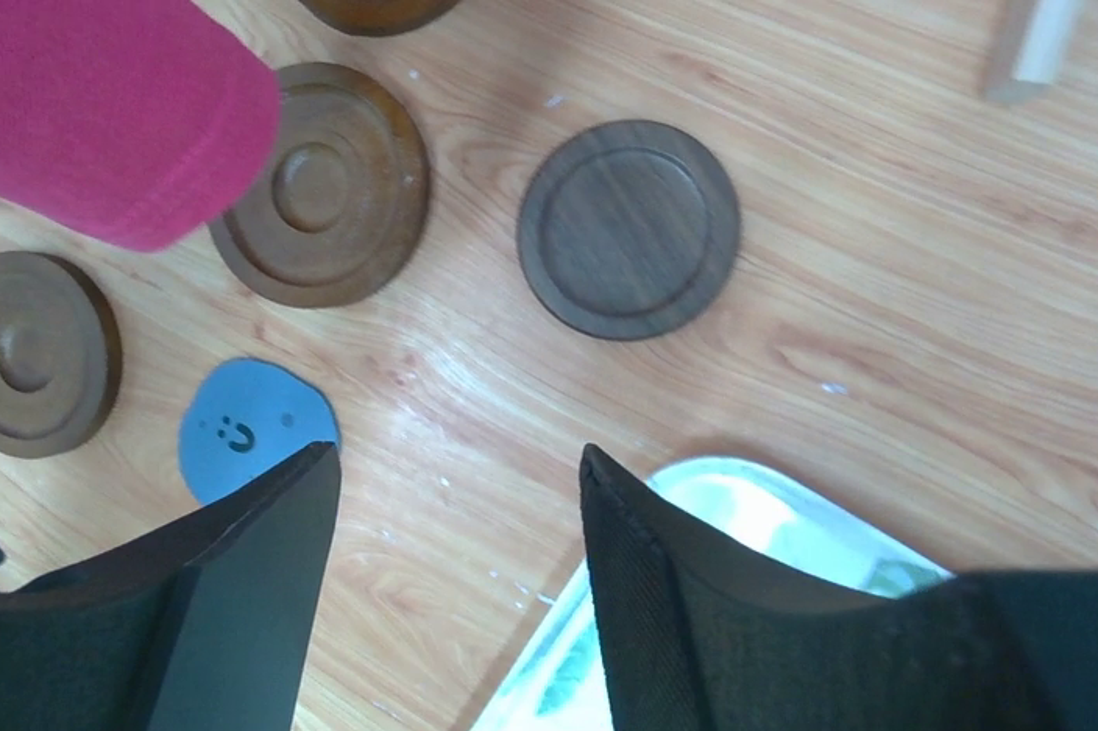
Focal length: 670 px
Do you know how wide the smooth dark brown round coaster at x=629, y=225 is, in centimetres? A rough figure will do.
9 cm or so.
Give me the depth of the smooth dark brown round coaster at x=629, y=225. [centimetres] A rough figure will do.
Roughly 28 cm from the viewpoint.
